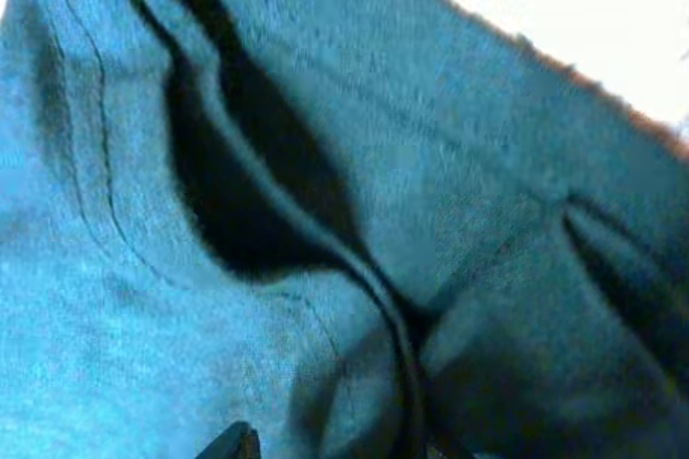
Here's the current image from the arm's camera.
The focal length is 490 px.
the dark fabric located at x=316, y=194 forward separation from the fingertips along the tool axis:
0.025 m
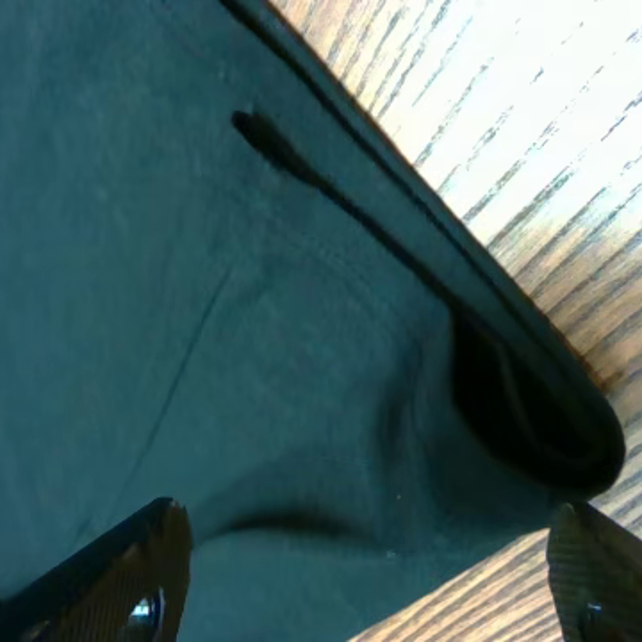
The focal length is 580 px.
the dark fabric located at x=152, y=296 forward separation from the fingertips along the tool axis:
0.111 m
